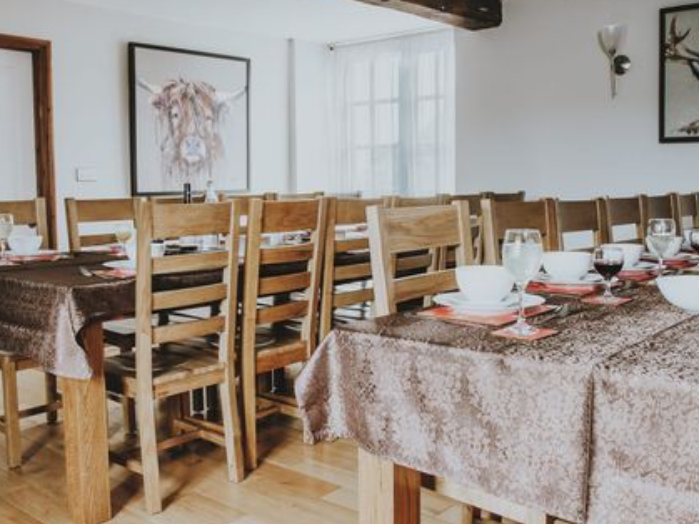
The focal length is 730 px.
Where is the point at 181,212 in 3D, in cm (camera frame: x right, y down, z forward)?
(-51, -15, 223)

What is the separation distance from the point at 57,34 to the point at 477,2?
273 cm

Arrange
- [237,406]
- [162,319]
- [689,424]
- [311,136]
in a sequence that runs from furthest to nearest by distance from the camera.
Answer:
1. [311,136]
2. [162,319]
3. [237,406]
4. [689,424]

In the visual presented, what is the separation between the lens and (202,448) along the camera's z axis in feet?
9.52

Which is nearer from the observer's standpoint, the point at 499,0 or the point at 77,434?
the point at 77,434

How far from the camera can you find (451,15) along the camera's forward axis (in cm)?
460

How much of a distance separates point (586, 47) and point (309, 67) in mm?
2642

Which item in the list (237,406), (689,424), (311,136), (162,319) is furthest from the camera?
(311,136)

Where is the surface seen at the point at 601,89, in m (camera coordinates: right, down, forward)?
(1.59, -1.09, 4.50)

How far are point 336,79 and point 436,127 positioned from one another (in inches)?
46.7

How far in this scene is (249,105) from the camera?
595 cm

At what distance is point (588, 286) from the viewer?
67.0 inches

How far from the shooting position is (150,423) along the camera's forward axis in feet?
7.62

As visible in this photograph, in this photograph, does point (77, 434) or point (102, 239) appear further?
point (102, 239)

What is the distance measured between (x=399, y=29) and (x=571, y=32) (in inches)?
64.1

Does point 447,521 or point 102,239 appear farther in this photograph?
point 102,239

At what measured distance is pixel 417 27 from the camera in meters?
5.72

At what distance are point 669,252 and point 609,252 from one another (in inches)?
15.0

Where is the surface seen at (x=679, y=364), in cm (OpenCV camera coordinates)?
(47, 14, 101)

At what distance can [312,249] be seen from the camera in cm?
272

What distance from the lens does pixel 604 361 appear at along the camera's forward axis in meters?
1.04

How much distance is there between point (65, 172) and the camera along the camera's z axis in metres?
4.85

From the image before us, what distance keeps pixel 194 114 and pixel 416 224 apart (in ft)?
13.8
